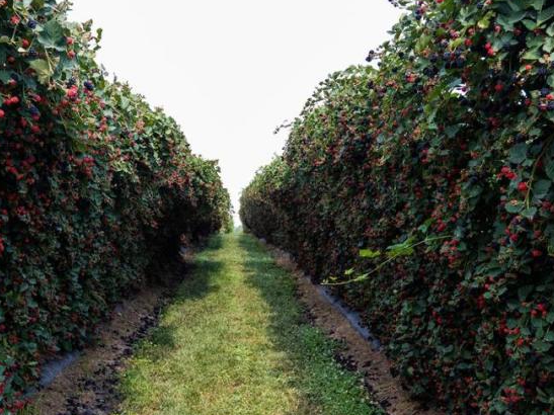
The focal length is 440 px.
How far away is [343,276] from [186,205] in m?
5.15

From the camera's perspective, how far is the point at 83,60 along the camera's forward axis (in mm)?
3664

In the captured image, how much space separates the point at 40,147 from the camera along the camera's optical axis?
349 centimetres

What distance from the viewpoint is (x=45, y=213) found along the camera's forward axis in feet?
12.7

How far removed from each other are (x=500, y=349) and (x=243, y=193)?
3018 centimetres

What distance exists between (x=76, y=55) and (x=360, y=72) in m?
4.25

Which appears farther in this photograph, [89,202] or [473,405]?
[89,202]

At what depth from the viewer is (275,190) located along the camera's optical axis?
13917 mm

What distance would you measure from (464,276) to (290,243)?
10305 millimetres

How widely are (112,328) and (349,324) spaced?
3.94m

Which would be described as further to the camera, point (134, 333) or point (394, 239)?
point (134, 333)

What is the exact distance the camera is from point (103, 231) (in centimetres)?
590

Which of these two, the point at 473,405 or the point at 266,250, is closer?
the point at 473,405

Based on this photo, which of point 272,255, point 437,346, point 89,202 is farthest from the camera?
point 272,255

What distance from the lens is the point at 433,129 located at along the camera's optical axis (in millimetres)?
3589

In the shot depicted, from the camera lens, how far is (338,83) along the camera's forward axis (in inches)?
306

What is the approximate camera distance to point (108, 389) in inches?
197

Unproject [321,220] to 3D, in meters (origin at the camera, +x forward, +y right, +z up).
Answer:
(8.79, 0.85, -0.27)

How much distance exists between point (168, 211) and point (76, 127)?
6.69 metres

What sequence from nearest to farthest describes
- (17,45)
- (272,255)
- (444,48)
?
(17,45) → (444,48) → (272,255)

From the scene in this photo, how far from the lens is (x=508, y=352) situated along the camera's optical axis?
9.80ft

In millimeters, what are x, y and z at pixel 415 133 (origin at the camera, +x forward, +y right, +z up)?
(3718, 1107, 594)

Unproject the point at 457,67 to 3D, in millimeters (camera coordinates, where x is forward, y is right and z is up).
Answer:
(3158, 1204, 942)
